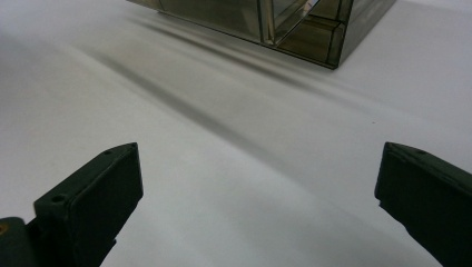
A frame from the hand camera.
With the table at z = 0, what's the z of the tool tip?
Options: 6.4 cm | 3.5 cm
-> 3.5 cm
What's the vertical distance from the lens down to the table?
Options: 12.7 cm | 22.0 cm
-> 12.7 cm
